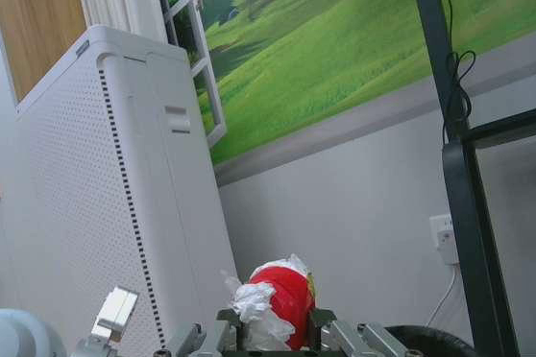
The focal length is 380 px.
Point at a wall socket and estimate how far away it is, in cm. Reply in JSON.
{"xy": [443, 233], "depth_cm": 91.7}
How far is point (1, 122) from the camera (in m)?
1.342
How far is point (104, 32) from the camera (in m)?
0.864
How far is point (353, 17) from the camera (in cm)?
99.0
